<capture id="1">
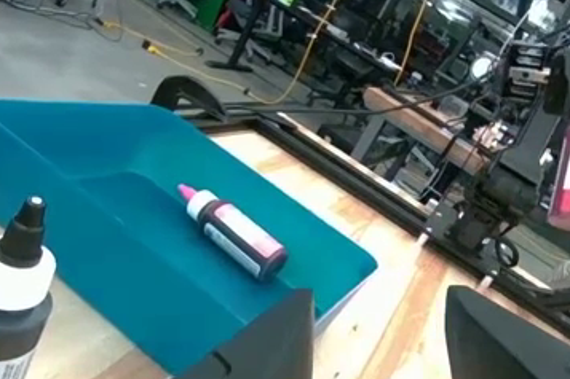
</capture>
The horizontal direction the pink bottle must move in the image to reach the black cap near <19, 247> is left.
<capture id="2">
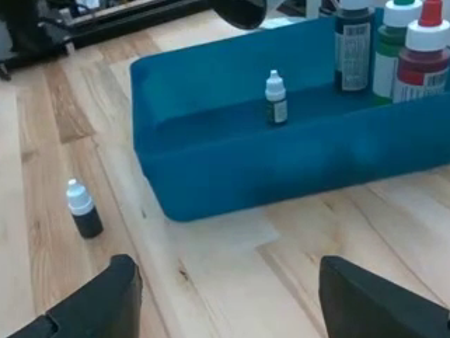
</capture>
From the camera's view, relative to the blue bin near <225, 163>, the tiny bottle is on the left.
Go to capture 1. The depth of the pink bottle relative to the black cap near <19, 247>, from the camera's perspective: farther.
